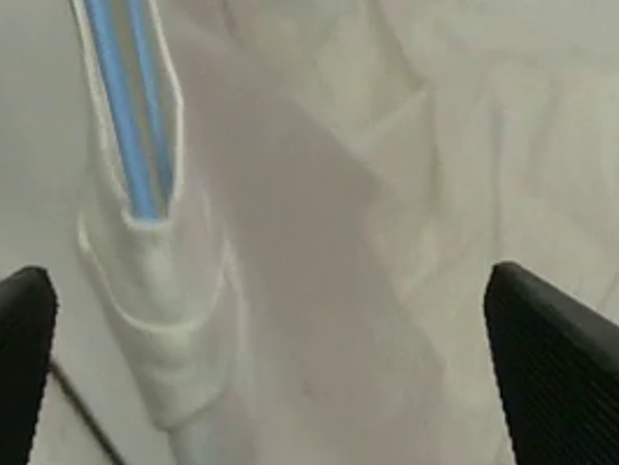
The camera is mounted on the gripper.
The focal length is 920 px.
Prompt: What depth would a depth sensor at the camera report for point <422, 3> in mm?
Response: 596

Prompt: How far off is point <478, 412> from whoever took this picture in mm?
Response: 536

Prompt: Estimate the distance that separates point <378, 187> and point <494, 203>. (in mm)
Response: 73

